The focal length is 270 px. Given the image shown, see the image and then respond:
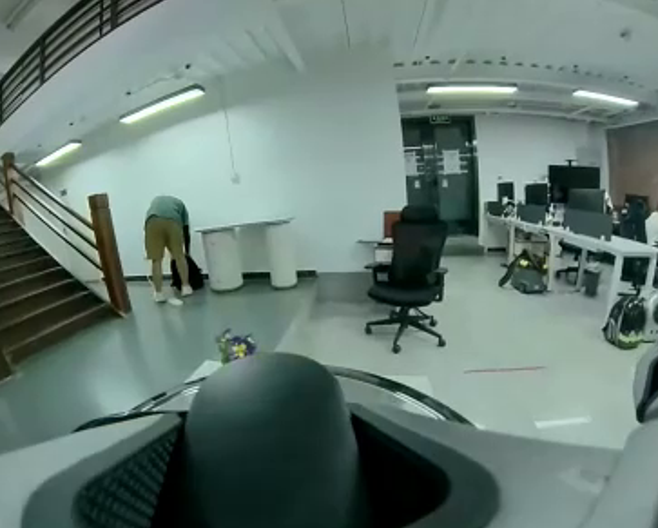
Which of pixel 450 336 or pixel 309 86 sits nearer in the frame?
pixel 450 336

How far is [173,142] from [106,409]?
3.30 metres

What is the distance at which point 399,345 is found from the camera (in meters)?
2.24

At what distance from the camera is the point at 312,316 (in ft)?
9.40

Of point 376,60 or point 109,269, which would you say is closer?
point 109,269

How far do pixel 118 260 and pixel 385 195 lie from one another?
291.3 centimetres

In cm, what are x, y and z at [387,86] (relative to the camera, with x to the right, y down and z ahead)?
(69.8, -189.9, 277.2)

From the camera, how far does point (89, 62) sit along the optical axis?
173.2 centimetres

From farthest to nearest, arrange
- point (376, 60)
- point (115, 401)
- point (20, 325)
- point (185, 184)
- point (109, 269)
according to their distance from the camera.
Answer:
point (185, 184) → point (376, 60) → point (109, 269) → point (20, 325) → point (115, 401)

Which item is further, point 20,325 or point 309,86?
point 309,86

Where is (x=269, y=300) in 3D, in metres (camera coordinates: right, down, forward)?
(-0.573, 0.354, 2.605)

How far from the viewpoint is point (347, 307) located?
3.09 metres

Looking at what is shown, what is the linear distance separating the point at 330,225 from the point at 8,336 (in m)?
3.37

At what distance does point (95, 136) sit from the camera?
3.07 m

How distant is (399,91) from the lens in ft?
12.65

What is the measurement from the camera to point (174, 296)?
2719 mm

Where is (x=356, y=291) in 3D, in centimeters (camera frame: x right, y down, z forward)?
(32.3, 31.7, 327.3)

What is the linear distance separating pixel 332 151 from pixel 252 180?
0.98 meters

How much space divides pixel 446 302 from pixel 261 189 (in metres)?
2.48

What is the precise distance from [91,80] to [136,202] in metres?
1.84

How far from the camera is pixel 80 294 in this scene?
6.633 ft

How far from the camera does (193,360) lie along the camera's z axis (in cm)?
153.3

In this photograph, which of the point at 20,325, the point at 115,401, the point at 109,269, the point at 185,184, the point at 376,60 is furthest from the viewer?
the point at 185,184
